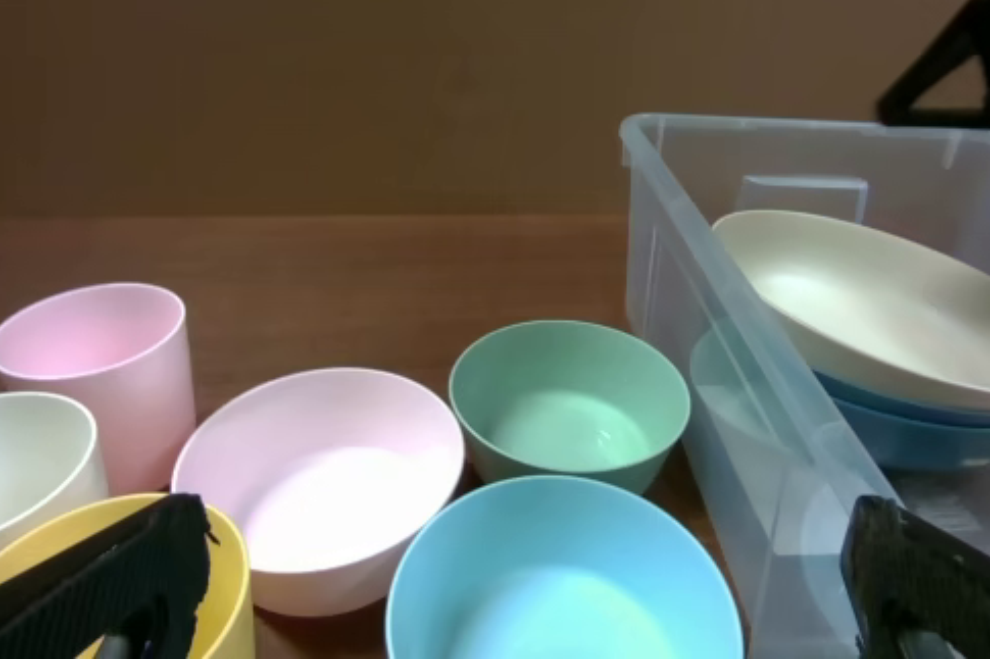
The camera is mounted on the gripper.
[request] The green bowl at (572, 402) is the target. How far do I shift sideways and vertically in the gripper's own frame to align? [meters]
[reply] It's 0.024 m right and 0.153 m down.
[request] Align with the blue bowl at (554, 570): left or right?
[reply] Looks like right.
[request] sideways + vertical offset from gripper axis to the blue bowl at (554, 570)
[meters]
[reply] Move 0.010 m right and 0.154 m down.
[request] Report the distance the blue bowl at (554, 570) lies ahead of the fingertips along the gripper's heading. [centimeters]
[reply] 12.7 cm in the pointing direction.
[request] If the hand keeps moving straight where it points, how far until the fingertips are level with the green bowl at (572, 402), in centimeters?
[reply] 24.5 cm ahead.
